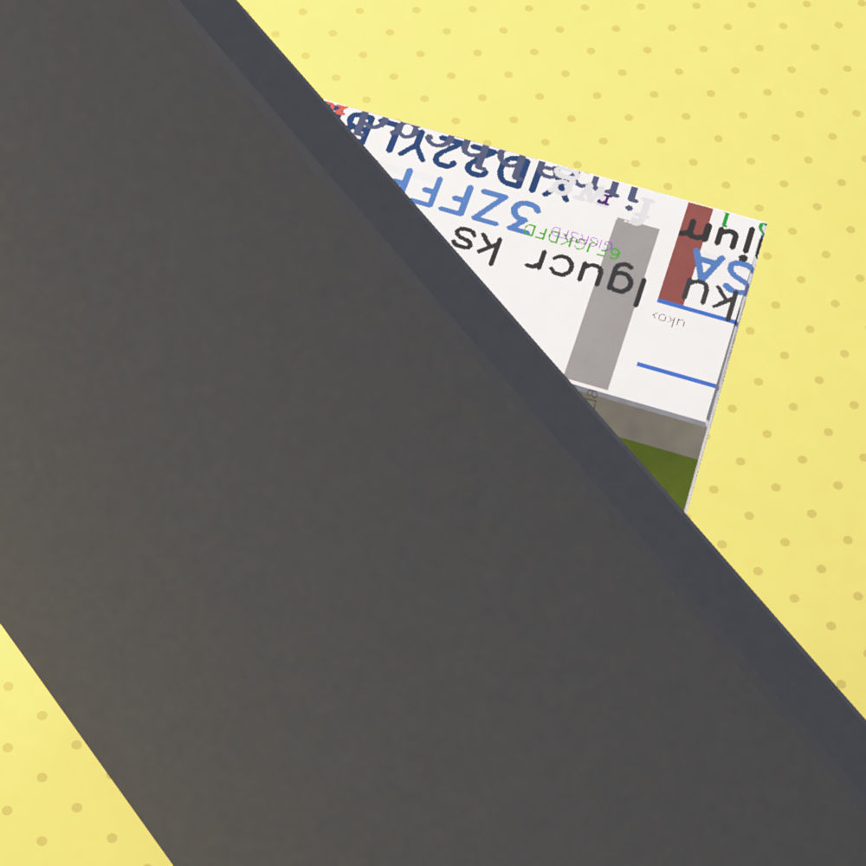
[request] how far is the point at x=338, y=538 from the point at x=591, y=235 in real life
[reply] about 22.6 centimeters
[request] I'm trying to figure out if the point at x=847, y=557 or the point at x=124, y=769 is closer to the camera. Which?
[reply] the point at x=124, y=769
[request] Does the point at x=649, y=253 sit beyond the 130 centimeters mark from the camera? (Y/N)
[reply] N
[request] What's the camera depth reading for the point at x=95, y=721?
[reply] about 62.4 centimeters
[request] So how far away from us is the point at x=591, y=235 in this picture?
[reply] about 62.5 centimeters
[request] Give the 3D distance separating the point at x=95, y=721 and the point at x=847, y=557.
[reply] about 28.8 centimeters
[request] depth from camera for the point at x=152, y=798
[reply] about 61.3 centimeters
[request] Tell me the distance from the viewpoint to the point at x=338, y=538.
[reply] about 41.3 centimeters
